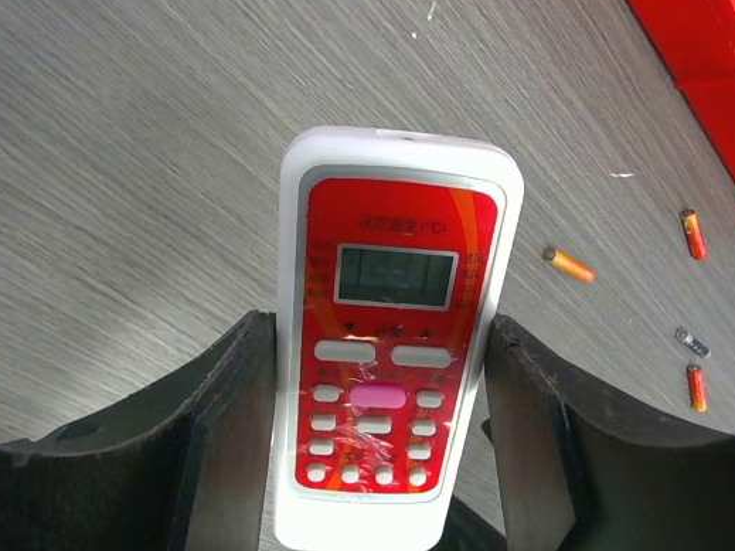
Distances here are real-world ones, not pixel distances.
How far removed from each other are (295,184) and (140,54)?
165mm

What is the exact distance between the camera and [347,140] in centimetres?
11.5

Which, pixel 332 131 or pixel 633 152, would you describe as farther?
pixel 633 152

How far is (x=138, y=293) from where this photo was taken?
0.256 m

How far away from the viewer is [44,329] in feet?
0.795

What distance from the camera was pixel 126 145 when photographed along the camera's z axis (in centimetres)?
24.3

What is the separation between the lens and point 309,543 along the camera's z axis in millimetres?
169

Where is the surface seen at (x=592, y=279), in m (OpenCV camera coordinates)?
(0.156, 0.003, 0.377)

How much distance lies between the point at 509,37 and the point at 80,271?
26.1cm

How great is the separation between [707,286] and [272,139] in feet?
1.269

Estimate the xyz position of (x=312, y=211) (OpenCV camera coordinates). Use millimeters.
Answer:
(-12, -14, 120)

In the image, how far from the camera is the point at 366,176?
4.57 inches

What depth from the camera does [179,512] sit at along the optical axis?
2.98 inches

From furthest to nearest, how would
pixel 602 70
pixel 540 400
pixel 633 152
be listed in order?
1. pixel 633 152
2. pixel 602 70
3. pixel 540 400

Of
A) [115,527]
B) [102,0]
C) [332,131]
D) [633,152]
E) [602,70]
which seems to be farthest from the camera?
[633,152]

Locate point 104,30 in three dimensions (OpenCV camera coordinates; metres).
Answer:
(-0.109, -0.102, 0.231)

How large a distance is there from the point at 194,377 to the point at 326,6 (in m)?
0.225

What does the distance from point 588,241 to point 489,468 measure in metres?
0.170

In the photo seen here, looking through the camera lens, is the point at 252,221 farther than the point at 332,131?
Yes

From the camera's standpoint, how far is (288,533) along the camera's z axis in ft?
0.550

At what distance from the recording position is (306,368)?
140 mm

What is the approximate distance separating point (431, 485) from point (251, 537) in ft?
0.201

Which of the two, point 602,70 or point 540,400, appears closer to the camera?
point 540,400
